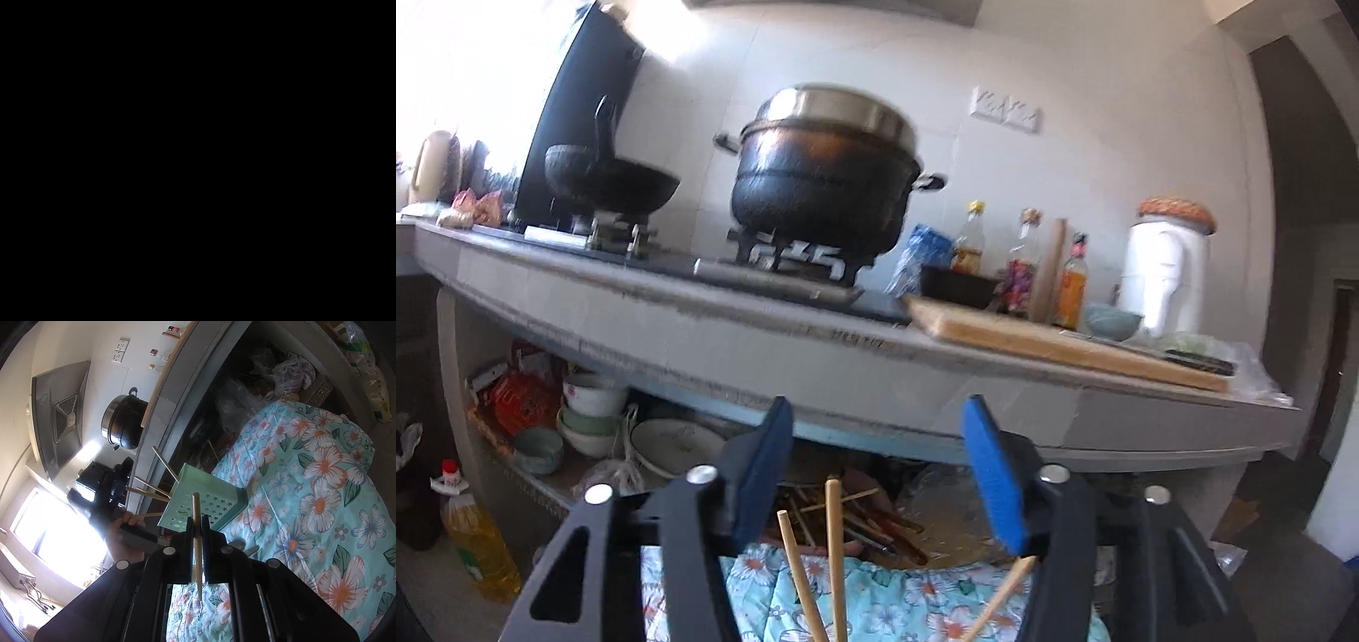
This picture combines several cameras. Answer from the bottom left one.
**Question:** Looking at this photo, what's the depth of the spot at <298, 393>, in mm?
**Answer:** 392

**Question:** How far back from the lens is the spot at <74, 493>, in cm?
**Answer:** 23.8

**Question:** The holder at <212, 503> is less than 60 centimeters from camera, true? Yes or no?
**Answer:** Yes

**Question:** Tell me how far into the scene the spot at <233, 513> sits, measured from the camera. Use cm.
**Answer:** 31.0

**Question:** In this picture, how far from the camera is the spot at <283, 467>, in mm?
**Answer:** 233

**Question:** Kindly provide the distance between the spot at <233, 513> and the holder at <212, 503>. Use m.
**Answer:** 0.049

